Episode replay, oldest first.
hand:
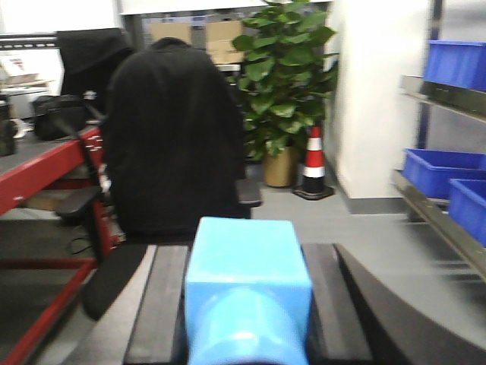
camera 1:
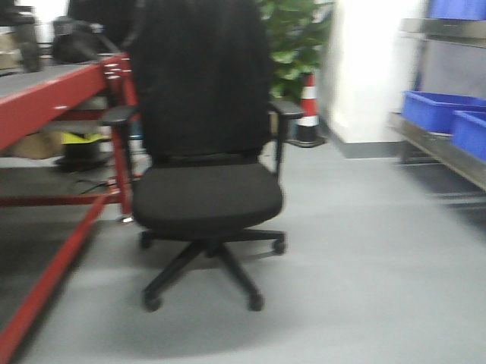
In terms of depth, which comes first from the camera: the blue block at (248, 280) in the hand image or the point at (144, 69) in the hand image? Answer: Between the blue block at (248, 280) in the hand image and the point at (144, 69) in the hand image, the one more in the foreground is the blue block at (248, 280) in the hand image.
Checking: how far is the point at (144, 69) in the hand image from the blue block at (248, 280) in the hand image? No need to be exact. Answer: As the crow flies, the point at (144, 69) in the hand image to the blue block at (248, 280) in the hand image is 1.4 m.
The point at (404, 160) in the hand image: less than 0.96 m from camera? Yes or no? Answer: No.
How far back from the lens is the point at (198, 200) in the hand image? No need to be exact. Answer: The point at (198, 200) in the hand image lies at roughly 1.4 m from the camera.
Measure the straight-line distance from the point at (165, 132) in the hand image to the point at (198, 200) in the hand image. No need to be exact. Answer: As the crow flies, the point at (165, 132) in the hand image to the point at (198, 200) in the hand image is 0.3 m.
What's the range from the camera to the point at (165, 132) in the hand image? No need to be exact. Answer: The point at (165, 132) in the hand image is at a depth of 1.4 m.
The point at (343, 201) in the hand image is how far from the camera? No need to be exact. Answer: Looking through the camera, the point at (343, 201) in the hand image is about 2.5 m away.
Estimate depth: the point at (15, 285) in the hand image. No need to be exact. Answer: The point at (15, 285) in the hand image is at a depth of 1.8 m.
